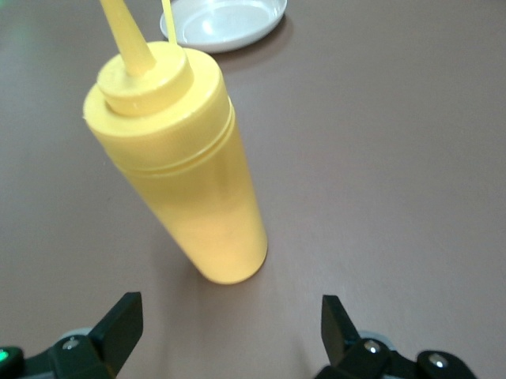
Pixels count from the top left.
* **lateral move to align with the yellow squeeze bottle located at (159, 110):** 2.6 cm left
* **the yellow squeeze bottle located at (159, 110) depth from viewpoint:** 11.7 cm
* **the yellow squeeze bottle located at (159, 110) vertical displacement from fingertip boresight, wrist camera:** 9.6 cm up
